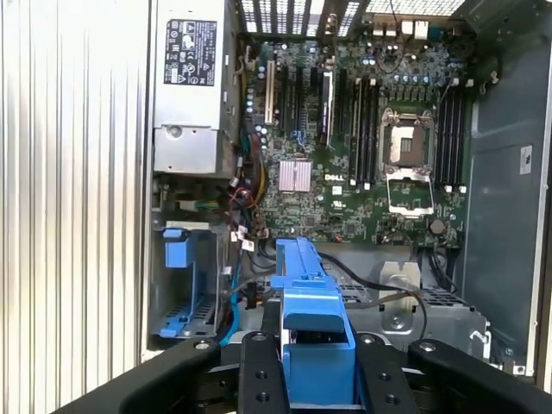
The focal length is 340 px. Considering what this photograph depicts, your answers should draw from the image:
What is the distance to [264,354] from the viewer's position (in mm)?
102

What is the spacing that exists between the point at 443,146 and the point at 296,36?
26.3 cm

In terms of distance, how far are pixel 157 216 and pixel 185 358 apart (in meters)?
0.28

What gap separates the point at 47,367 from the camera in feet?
1.74

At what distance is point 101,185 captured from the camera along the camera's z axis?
0.53 metres

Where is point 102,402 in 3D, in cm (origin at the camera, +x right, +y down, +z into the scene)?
(-4.1, 4.5, 8.0)

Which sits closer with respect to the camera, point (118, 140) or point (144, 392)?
point (144, 392)

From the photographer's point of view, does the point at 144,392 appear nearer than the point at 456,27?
Yes

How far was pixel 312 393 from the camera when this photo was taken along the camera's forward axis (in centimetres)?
10.6

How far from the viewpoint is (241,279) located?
1.490 feet

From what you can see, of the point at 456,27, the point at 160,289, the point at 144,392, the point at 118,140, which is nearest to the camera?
the point at 144,392

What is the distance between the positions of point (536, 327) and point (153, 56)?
48.0 centimetres

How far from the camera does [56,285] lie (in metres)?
0.53

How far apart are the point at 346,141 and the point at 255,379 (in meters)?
0.44

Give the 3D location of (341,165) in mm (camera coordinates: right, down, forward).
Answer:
(94, -67, 493)

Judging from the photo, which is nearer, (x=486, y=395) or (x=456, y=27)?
(x=486, y=395)

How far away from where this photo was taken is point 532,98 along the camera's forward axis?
370 millimetres

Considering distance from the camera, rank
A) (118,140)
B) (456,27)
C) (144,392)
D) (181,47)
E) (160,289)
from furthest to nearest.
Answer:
(118,140)
(456,27)
(160,289)
(181,47)
(144,392)

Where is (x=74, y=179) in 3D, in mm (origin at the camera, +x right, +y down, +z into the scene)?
(-313, -50, 527)

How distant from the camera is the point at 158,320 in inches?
15.19

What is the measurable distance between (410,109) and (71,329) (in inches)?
24.16

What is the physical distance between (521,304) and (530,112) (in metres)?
0.21

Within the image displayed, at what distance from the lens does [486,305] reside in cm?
43.7
